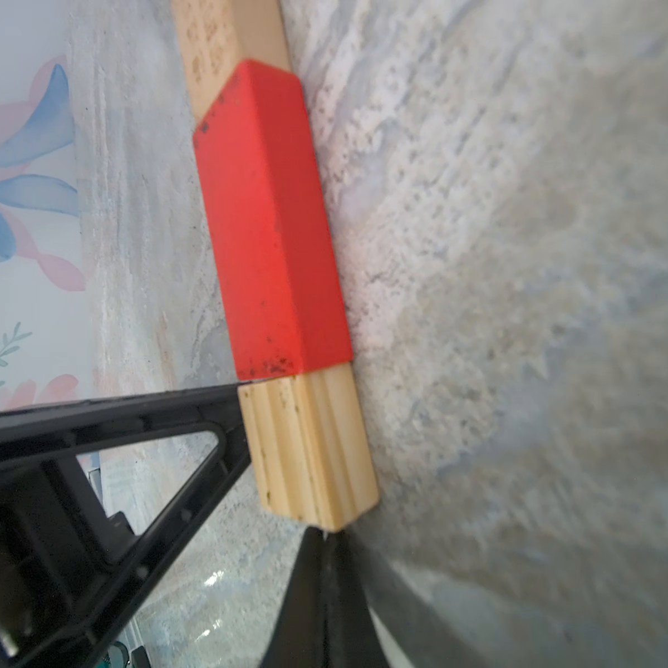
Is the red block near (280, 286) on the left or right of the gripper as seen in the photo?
left
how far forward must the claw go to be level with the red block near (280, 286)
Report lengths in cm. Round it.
about 1 cm
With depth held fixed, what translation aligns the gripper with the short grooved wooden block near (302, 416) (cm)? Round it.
left: 1 cm, up: 4 cm
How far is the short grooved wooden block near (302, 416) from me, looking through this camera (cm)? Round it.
about 8 cm
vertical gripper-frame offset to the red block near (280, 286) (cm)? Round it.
up: 6 cm
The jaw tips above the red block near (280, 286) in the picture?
no
